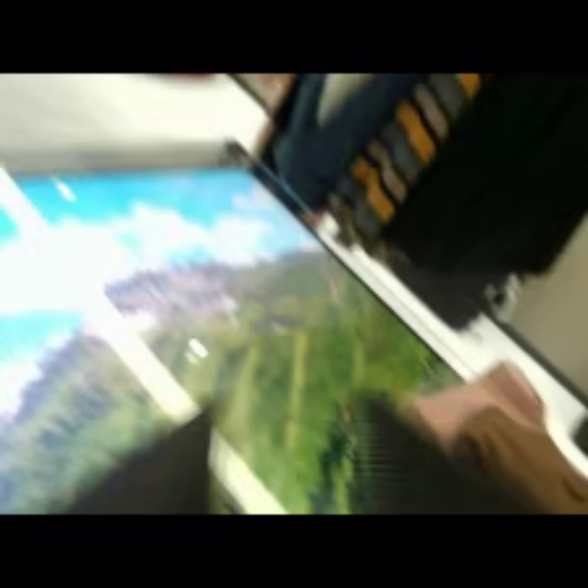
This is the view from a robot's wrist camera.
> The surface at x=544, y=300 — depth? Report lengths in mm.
2287
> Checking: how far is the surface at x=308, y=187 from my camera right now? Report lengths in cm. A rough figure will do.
124
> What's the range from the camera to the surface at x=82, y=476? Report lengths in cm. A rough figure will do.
63
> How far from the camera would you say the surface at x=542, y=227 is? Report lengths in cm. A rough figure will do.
122
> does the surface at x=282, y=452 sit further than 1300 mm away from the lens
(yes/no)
No
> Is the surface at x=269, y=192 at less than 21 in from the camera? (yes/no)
No
